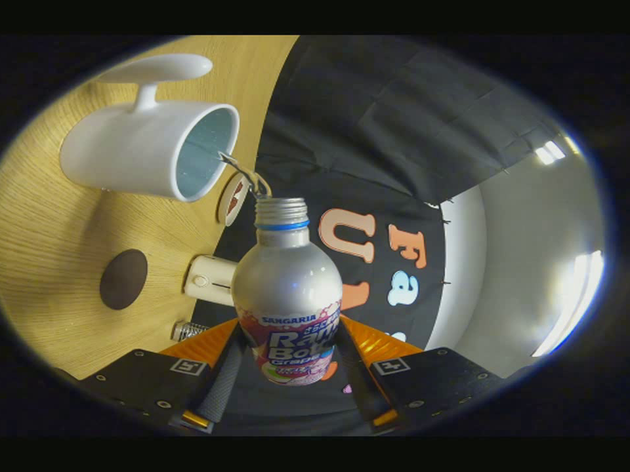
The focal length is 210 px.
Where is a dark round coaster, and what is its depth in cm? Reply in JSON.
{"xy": [126, 271], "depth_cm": 23.0}
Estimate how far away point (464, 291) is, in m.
1.399
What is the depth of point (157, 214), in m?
0.277
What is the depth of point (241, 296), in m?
0.109
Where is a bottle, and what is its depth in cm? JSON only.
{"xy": [287, 287], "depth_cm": 10.0}
